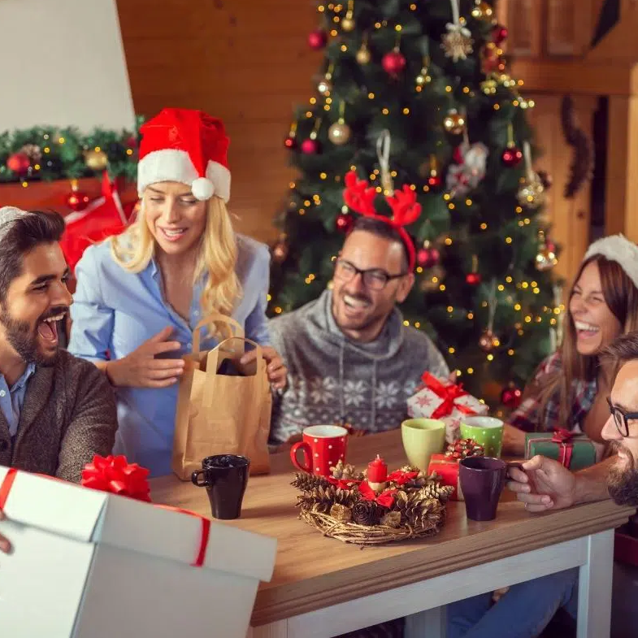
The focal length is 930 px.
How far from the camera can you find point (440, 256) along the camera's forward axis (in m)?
3.79

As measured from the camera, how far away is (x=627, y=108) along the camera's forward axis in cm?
513

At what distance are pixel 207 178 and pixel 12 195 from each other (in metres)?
1.13

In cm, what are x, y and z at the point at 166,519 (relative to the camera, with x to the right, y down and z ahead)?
(-21, 28, 128)

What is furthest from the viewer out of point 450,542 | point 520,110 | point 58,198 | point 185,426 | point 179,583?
point 520,110

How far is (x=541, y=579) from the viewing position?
1.97m

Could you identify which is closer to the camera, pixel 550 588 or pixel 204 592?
pixel 204 592

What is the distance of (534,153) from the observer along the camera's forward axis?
152 inches

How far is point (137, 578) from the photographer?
1.27 metres

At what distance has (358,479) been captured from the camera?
1.74 metres

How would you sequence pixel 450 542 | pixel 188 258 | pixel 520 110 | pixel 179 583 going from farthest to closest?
pixel 520 110 → pixel 188 258 → pixel 450 542 → pixel 179 583

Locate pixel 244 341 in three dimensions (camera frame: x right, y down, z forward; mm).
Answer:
(-184, 56, 2283)

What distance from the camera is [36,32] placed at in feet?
10.6

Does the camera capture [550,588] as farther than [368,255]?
No

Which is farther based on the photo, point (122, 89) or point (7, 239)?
point (122, 89)

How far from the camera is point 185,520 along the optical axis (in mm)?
1295

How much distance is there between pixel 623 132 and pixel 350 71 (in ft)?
7.10

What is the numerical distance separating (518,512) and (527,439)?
303 millimetres

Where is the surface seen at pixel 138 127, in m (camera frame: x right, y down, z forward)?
(-0.65, -0.69, 3.32)

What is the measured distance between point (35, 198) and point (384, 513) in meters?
2.05

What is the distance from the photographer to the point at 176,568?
130 centimetres

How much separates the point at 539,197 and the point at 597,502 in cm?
223

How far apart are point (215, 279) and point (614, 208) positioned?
353 centimetres
